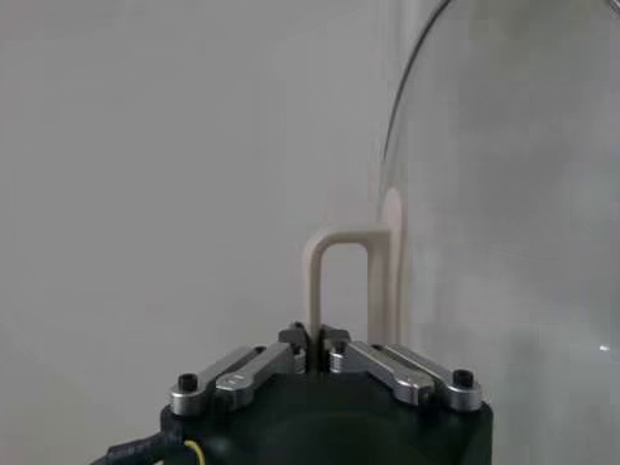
Query: Say the depth of pixel (154, 182).
[1] 116.6 centimeters
[2] 37.5 centimeters
[3] 79.9 centimeters
[4] 54.8 centimeters
Result: 4
Query: what is distance of pixel (366, 123) to the camera
[1] 153.6 centimeters
[2] 54.8 centimeters
[3] 91.8 centimeters
Result: 2
Query: the depth at pixel (114, 37)?
[1] 259.3 centimeters
[2] 89.0 centimeters
[3] 151.9 centimeters
[4] 52.1 centimeters
Result: 4
